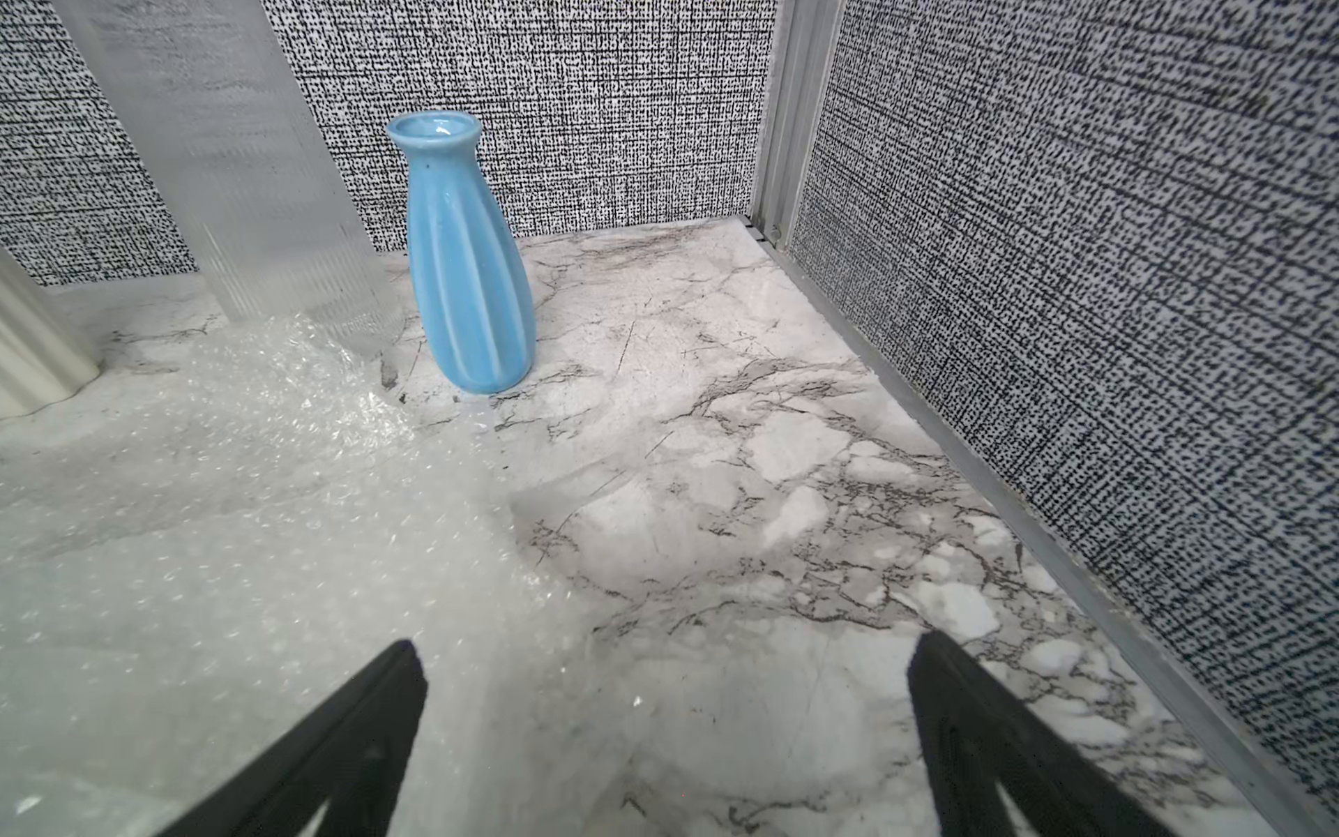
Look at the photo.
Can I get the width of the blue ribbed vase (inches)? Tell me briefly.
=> Close to 2.0 in.
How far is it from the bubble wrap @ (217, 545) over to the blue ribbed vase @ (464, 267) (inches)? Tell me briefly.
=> Best guess: 6.2 in.
